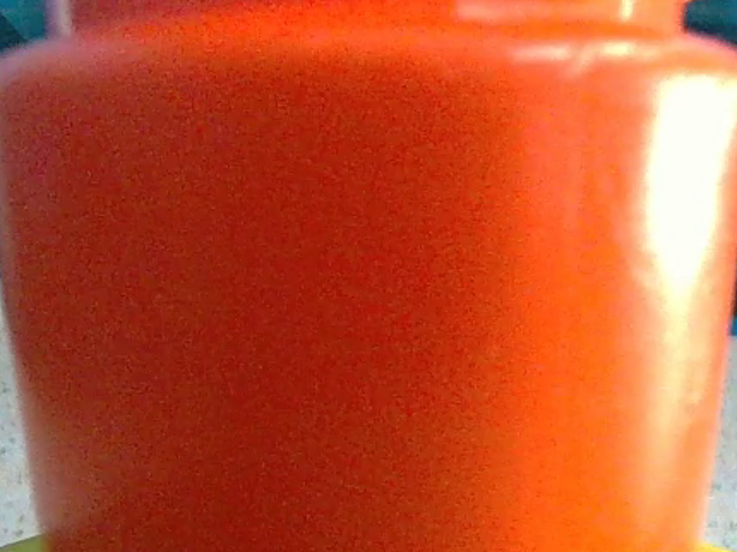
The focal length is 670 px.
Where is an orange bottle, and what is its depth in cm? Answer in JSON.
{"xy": [371, 172], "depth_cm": 4.1}
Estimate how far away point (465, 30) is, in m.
0.04
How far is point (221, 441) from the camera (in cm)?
4.5
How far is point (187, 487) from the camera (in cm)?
4.6
